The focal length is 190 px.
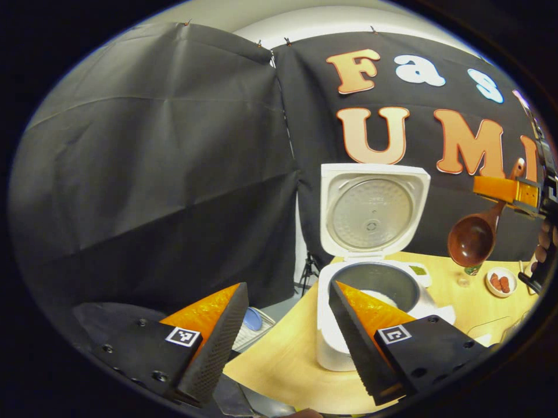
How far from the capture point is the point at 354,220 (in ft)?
1.345

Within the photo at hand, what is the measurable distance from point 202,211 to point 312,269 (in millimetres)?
1046

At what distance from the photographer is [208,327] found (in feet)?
0.256

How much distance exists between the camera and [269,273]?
3.596 feet

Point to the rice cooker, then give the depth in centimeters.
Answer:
(372, 290), 43.7 centimeters

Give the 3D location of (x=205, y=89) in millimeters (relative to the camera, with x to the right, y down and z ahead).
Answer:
(-285, -519, 530)

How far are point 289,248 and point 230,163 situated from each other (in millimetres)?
772

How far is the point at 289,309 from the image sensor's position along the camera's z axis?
135.1 cm

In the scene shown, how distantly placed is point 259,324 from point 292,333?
2.933ft

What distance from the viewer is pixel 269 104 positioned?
2.759ft

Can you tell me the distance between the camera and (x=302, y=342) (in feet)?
1.183

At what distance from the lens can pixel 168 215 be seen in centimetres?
47.0

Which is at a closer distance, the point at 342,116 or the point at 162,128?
the point at 162,128

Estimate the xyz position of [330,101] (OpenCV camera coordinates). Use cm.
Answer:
(26.5, -64.6, 79.8)

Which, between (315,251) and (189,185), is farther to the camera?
(315,251)

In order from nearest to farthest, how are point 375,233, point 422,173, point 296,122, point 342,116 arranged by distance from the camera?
1. point 422,173
2. point 375,233
3. point 342,116
4. point 296,122

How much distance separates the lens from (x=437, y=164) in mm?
527

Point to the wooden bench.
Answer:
[290,360]

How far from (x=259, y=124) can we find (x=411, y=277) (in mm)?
877
